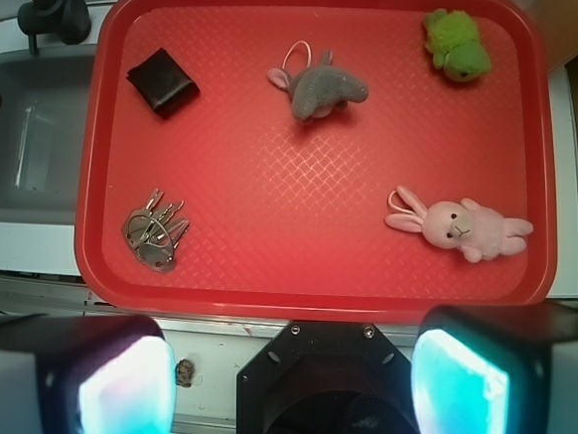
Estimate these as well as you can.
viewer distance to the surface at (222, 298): 27.3cm
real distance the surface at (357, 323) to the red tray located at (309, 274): 5.6cm
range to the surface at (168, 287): 28.1cm
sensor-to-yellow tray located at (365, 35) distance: Not found
